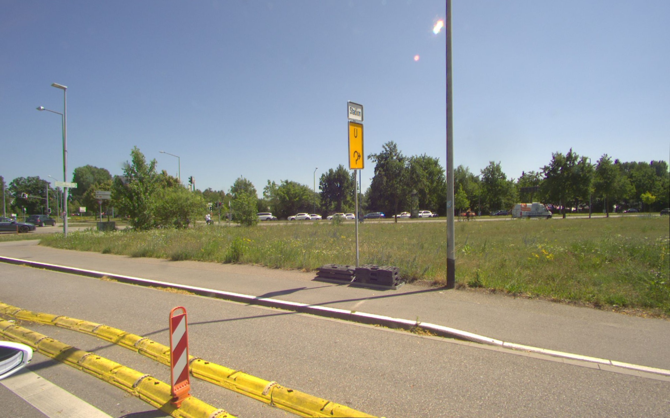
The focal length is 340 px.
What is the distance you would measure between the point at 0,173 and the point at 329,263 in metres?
22.5

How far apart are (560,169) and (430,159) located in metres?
24.5

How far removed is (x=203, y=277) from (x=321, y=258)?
293cm

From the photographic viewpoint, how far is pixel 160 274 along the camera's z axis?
27.6 ft

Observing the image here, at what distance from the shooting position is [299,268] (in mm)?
8616

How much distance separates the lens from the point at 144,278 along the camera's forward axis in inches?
315

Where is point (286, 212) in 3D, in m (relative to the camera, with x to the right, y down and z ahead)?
(-10.55, -0.67, 73.48)

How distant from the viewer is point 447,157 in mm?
6400

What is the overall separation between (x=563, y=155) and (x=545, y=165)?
2809 millimetres

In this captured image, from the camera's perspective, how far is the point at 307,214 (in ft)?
206

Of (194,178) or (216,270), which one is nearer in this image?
(216,270)

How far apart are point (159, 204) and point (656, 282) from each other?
27.1 meters

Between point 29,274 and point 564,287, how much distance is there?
12.7 metres

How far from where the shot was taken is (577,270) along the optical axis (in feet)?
22.5

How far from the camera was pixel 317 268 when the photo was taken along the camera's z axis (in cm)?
838

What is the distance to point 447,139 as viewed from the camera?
6394mm

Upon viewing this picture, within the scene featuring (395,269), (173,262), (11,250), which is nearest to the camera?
(395,269)

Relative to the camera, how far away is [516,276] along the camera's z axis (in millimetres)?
7136

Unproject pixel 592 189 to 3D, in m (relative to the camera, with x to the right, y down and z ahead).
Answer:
(40.46, -3.93, 53.93)

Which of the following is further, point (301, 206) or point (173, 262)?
point (301, 206)

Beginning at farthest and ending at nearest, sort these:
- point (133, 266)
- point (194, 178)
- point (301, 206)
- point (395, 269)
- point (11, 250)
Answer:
1. point (301, 206)
2. point (194, 178)
3. point (11, 250)
4. point (133, 266)
5. point (395, 269)

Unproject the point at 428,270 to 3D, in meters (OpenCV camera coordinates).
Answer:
(1.95, 1.11, 7.18)

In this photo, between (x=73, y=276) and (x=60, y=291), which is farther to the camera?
(x=73, y=276)
